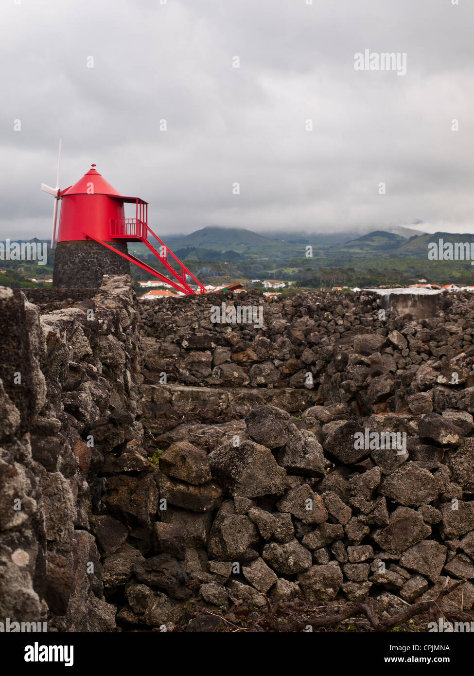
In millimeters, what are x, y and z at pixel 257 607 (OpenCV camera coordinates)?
(213, 2816, 5812)

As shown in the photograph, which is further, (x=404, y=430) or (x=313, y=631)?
(x=404, y=430)

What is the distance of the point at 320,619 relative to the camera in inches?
218

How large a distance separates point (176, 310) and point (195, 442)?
11.9 m

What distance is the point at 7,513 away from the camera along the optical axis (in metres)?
2.78

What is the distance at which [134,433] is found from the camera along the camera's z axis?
8.37 m

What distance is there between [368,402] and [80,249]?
42.5 ft

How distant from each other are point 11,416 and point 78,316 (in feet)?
13.1

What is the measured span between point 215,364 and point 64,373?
40.5 ft

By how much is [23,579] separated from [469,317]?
11.9m

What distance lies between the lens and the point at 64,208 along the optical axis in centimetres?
2023

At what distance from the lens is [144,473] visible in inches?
259

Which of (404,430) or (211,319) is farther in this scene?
(211,319)

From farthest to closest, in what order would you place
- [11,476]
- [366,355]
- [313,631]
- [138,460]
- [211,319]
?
[211,319] > [366,355] > [138,460] > [313,631] > [11,476]

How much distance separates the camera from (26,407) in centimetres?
322

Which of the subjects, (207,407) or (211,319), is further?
(211,319)

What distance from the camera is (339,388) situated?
1227 centimetres

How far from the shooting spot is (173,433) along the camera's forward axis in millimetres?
9375

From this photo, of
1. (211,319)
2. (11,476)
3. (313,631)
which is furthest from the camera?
(211,319)

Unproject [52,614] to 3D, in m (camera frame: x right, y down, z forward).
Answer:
(-1.14, 1.71, 3.44)

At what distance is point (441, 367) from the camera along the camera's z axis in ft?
30.3

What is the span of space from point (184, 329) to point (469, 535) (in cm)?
1293
